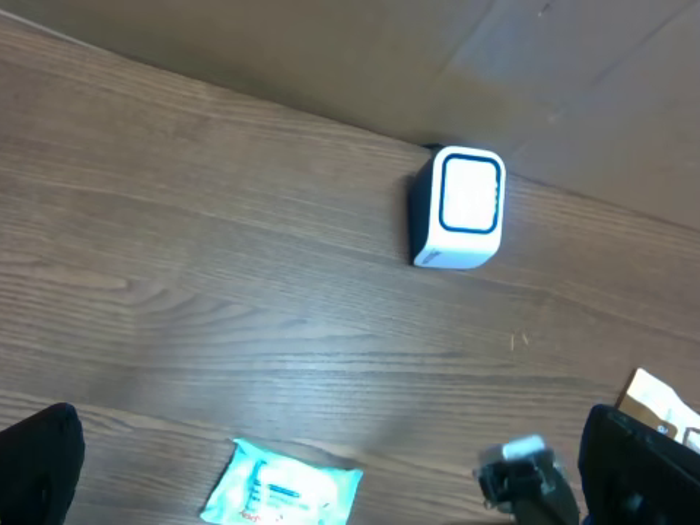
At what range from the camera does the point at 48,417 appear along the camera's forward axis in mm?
83

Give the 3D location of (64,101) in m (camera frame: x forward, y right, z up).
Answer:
(0.499, -0.312, 0.176)

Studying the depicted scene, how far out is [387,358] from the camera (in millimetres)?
525

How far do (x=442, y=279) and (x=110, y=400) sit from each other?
0.382 metres

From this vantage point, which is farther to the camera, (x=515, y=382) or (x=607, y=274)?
(x=607, y=274)

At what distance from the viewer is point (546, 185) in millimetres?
672

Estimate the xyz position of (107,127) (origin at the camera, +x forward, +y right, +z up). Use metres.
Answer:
(0.505, -0.267, 0.148)

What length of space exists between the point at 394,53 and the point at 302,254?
9.22 inches

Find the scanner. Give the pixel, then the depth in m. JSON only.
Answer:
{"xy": [457, 209], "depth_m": 0.524}

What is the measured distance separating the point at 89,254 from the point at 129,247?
38 mm

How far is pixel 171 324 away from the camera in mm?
466

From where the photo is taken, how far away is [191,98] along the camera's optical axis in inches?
21.52

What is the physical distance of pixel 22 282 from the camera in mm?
435

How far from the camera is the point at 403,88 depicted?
0.539 meters

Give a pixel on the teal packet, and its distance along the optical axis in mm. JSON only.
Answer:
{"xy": [280, 486], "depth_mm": 451}

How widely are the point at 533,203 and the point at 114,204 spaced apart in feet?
1.721

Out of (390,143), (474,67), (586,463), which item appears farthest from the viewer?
(390,143)

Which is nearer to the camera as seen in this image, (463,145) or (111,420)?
(111,420)

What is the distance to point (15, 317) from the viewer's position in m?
0.424
